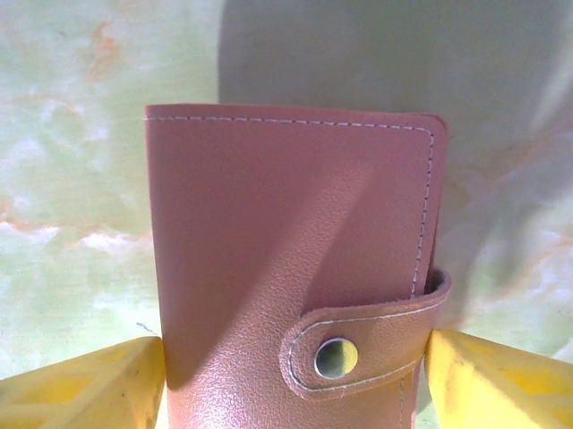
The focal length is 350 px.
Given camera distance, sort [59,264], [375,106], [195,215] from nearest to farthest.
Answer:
[195,215], [375,106], [59,264]

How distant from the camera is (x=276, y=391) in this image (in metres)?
0.080

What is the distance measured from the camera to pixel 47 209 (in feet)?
0.366

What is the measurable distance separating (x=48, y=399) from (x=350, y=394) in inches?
2.53

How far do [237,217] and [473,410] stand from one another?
2.46 inches

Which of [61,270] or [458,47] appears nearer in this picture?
[458,47]

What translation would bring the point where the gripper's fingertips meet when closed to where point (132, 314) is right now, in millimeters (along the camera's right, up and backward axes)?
(-54, 3, -24)

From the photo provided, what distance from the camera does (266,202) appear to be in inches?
2.87

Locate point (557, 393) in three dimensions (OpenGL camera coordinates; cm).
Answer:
(4.9, -3.2, -6.3)

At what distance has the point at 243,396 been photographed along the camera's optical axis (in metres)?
0.081

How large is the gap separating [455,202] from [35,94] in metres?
0.128

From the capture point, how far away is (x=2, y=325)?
12.3 centimetres

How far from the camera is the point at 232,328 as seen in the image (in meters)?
0.078

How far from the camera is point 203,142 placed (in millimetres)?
71

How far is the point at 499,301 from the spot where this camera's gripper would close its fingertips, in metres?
0.063

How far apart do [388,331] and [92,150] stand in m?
0.098

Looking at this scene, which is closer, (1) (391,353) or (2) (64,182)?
(1) (391,353)

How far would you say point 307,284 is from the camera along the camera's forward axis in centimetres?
7.6

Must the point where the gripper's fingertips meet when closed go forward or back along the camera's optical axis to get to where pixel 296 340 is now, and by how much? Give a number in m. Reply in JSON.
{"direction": "back", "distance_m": 0.017}

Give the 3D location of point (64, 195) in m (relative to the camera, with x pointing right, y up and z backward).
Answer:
(-0.072, 0.006, -0.110)

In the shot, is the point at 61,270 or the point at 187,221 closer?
the point at 187,221

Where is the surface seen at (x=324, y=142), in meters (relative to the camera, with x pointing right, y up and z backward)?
(0.007, 0.015, -0.072)

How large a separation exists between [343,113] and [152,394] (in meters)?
0.080

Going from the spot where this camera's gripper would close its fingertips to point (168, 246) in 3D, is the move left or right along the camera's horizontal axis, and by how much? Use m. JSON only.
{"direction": "left", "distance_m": 0.028}

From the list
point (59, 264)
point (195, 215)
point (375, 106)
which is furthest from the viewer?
point (59, 264)

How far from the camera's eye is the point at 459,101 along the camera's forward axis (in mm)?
93

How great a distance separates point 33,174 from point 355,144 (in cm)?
10.2
